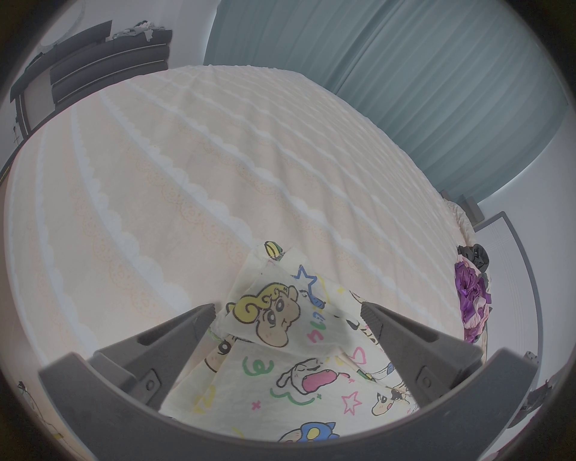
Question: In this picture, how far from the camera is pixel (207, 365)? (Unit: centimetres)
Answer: 7.3

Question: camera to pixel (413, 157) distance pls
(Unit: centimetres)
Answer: 103.5

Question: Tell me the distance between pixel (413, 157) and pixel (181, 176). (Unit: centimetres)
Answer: 160.6

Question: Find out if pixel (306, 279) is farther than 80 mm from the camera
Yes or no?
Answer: Yes

